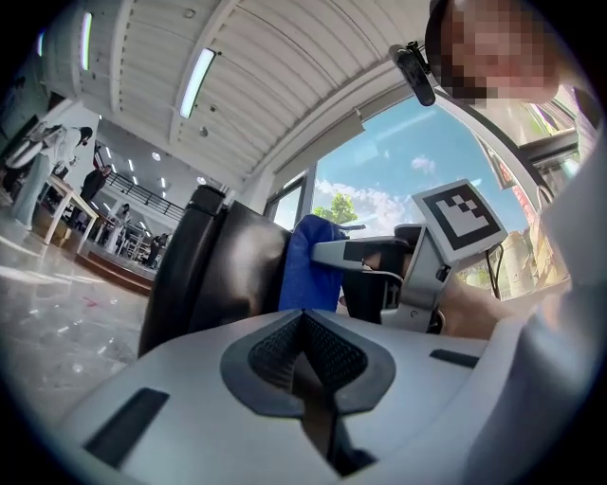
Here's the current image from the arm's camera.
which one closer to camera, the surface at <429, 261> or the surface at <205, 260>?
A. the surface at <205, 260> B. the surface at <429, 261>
B

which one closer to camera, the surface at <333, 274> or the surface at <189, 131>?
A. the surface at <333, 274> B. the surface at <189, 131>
A

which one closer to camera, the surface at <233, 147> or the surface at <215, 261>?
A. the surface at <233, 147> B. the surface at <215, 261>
B

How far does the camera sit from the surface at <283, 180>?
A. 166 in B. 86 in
B

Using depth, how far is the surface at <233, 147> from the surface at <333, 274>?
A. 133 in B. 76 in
A

